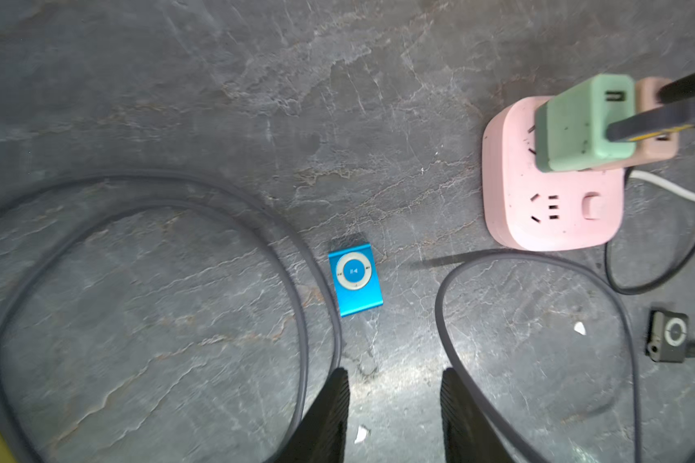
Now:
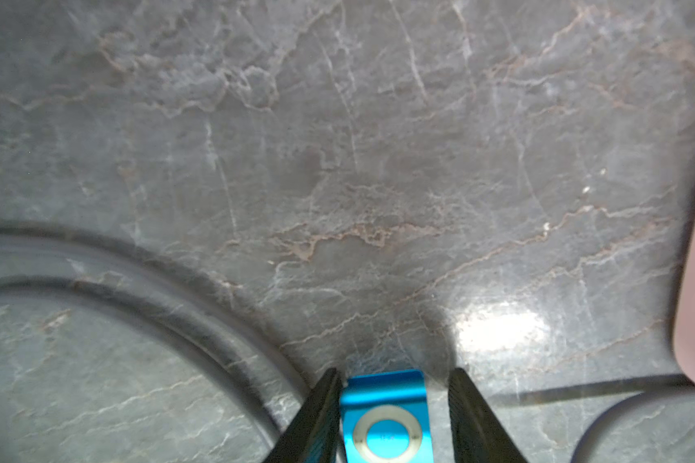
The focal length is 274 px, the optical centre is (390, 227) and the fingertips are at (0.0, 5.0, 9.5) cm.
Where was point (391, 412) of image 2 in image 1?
[355, 255]
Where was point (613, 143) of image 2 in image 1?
[444, 134]
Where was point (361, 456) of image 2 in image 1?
[340, 282]
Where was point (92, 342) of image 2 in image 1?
[190, 233]
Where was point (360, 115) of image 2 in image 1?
[337, 120]
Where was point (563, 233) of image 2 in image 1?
[430, 172]
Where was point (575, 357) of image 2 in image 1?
[445, 235]
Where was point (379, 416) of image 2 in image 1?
[349, 258]
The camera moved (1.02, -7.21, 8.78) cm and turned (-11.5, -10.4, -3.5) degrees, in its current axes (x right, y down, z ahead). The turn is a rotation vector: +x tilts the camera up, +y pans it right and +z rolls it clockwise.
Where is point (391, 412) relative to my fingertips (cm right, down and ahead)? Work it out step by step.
In image 1: (355, 255)
Lens distortion: small
Without the rotation = (355, 255) rotated by (11.5, 10.4, 3.5) degrees = (405, 199)
Shift in y = 199 − 412 = -213 px
Pixels from centre = 199 − 227 = -28 px
Depth = (focal length × move down − pixels from centre × move ahead) ÷ shift = (274 × (-7.21) − (-28) × 8.78) ÷ (-213) = (-1975.54 − (-245.84)) ÷ (-213) = -1729.7 ÷ (-213) = 8.1 cm
Right of the camera ≈ 0.0 cm
Down from the camera ≈ 5.1 cm
From the fingertips = (right, down, depth) − fingertips = (0.0, 5.1, 8.1) − (0.0, 5.0, 9.5) = (0.0, 0.1, -1.4) cm
Between the fingers? yes
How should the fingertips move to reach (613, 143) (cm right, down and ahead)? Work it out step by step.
In image 1: (444, 134)
Lens distortion: small
Without the rotation = (444, 134) rotated by (11.5, 10.4, 3.5) degrees = (515, 65)
Shift in x = 515 − 613 = -98 px
Pixels from centre = 515 − 390 = 125 px
Depth = (focal length × move right − pixels from centre × move ahead) ÷ shift = (274 × 1.02 − 125 × 8.78) ÷ (-98) = (279.48 − 1097.5) ÷ (-98) = -818.02 ÷ (-98) = 8.3 cm
Right of the camera ≈ 6.7 cm
Down from the camera ≈ -2.4 cm
From the fingertips = (right, down, depth) − fingertips = (6.7, -2.4, 8.3) − (0.0, 5.0, 9.5) = (6.7, -7.4, -1.2) cm
Between the fingers? no
